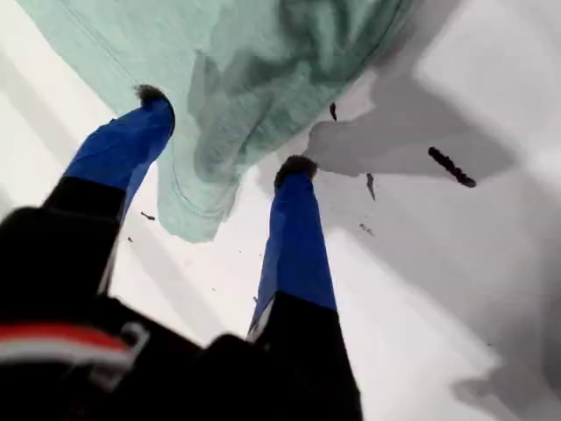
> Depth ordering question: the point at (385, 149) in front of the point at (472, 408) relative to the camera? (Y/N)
Y
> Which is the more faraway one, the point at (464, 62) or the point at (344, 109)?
The point at (344, 109)
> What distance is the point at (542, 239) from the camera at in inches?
4.9 inches
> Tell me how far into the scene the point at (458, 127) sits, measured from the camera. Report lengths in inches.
4.9 inches
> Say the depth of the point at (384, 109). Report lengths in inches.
5.3 inches
